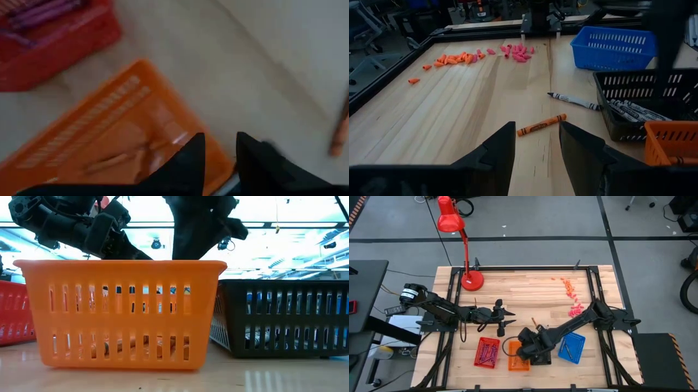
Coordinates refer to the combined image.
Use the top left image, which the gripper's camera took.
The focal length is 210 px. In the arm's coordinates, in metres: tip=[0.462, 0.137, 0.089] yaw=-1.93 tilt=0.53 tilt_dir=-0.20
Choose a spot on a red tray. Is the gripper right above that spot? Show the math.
Red tray: at (60, 39)
Where the gripper would land: (221, 138)
Gap right in the picture ~ -0.136 m
Gap up in the picture ~ 0.083 m
Picture right, in the arm's axes = (cos(yaw), sin(yaw)) = (cos(-1.93), sin(-1.93)) = (-0.352, -0.936)
Picture up, in the arm's axes = (-sin(yaw), cos(yaw)) = (0.936, -0.352)
Move = gap right * picture right + gap up * picture up = -0.136 * (-0.352, -0.936) + 0.083 * (0.936, -0.352) = (0.126, 0.098) m
New position = tip + move = (0.462, 0.137) + (0.126, 0.098) = (0.588, 0.235) m
Length of the move = sqrt(0.126**2 + 0.098**2) = 0.160 m
Lined up (within 0.02 m)? 0.160 >= 0.02, so no
